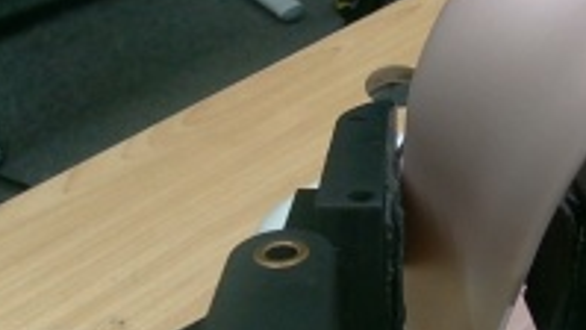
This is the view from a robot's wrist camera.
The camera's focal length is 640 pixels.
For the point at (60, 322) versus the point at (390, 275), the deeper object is the point at (60, 322).
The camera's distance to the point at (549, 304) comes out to 86 mm.
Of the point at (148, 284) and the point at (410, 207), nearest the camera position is the point at (410, 207).
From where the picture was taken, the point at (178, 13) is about 1765 mm away.
